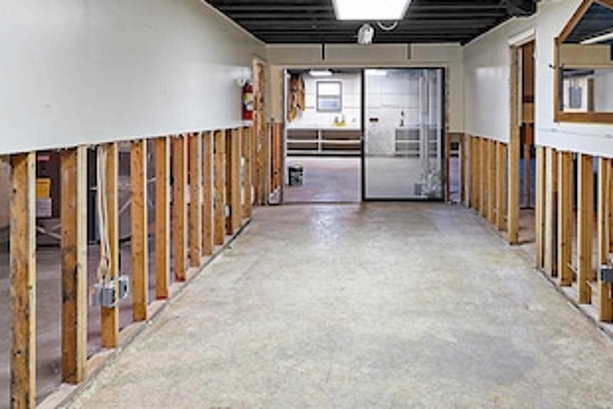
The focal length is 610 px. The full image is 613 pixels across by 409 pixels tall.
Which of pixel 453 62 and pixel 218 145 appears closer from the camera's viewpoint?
pixel 218 145

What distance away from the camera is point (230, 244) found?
6.49 meters

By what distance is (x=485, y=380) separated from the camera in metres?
3.21

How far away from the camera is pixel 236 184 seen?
694 cm

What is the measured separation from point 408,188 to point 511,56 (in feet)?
14.6

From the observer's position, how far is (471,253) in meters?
5.93

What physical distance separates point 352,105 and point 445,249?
37.0 ft

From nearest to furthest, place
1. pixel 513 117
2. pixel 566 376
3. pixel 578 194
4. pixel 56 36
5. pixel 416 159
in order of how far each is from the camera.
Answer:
pixel 56 36
pixel 566 376
pixel 578 194
pixel 513 117
pixel 416 159

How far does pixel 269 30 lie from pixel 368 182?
163 inches

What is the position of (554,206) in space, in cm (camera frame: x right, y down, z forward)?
(208, 1, 502)

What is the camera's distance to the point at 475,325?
401 centimetres

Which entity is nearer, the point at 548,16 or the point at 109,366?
the point at 109,366

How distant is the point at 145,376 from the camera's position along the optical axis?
3.37 m

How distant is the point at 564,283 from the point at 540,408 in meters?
2.12

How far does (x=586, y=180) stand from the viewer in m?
4.18

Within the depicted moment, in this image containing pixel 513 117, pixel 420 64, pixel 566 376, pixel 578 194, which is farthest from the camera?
pixel 420 64

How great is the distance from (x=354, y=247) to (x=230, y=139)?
182cm

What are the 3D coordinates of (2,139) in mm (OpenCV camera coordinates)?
(-1147, -260, 2377)

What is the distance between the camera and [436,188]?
9250 mm

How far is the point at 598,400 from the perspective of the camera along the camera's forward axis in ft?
9.79

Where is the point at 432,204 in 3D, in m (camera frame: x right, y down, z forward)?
(1.84, -0.03, 8.83)

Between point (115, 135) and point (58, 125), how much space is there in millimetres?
716
